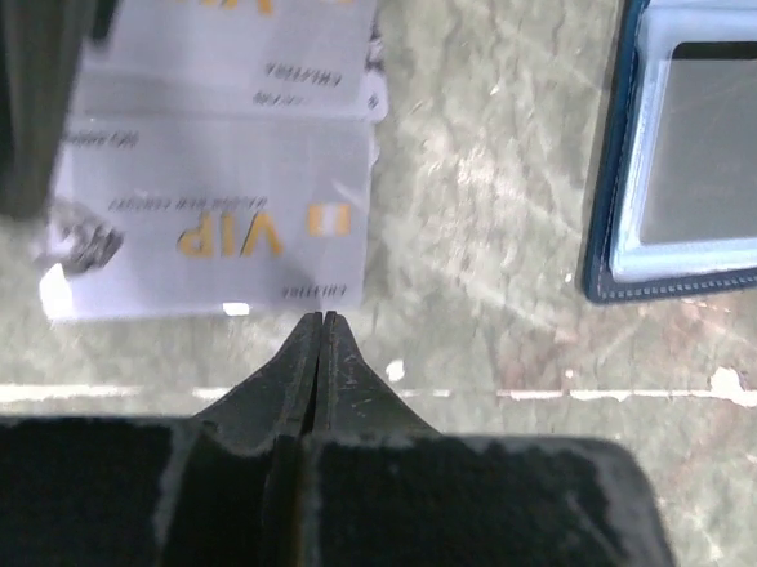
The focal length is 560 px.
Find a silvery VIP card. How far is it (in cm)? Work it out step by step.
Pixel: (212, 206)
Edge pixels: (50, 218), (365, 218)
Size in pixels = 365 − 50 = 315 px
Actual size ≈ 8.0 cm
Distance = focal length × actual size ÷ size in pixels = 560 × 8.0 ÷ 315 = 14.2 cm
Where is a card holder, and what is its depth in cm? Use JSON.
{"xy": [606, 290], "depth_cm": 17.0}
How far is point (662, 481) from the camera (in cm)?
21.7
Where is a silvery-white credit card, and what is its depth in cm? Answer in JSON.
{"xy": [112, 93], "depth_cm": 12.8}
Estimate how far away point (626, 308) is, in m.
0.181
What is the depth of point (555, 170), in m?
0.158
